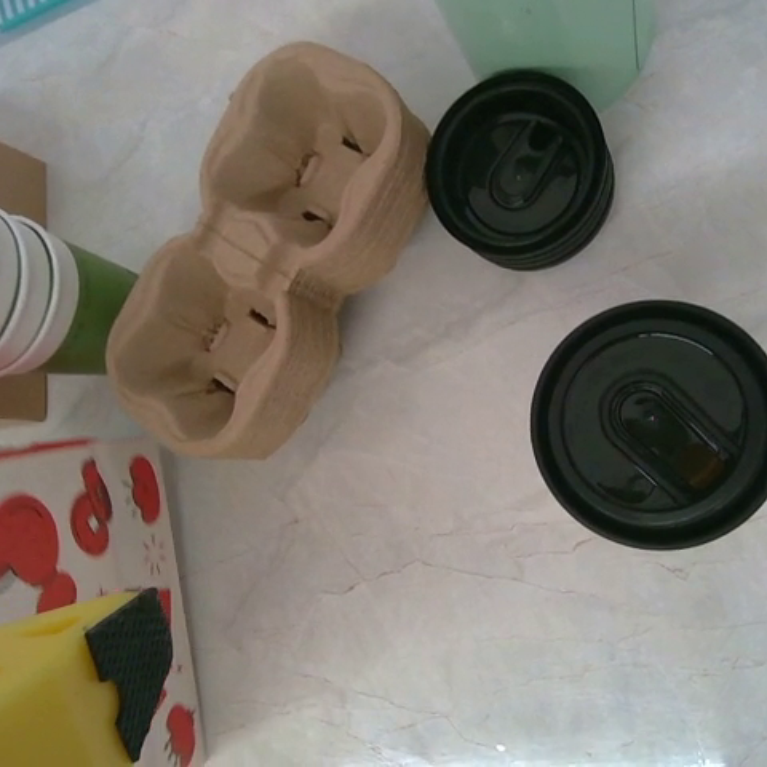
Which of the brown pulp cup carrier at (222, 347) or the black lid at (659, 416) would a ball rolled straight from the camera at constant speed hit first, if aimed at each in turn?
the black lid

Looking at a see-through print of this image from behind, is the brown pulp cup carrier at (222, 347) to the right or left of the black lid at (659, 416)?
right

If the photo is flipped horizontally, on which side of the brown pulp cup carrier at (222, 347) would the black lid at (659, 416) appear: left or right?
left

If this photo were converted to a disparity image with closer points shown lighter, which would be lighter, the brown pulp cup carrier at (222, 347) or the black lid at (659, 416)?
the black lid

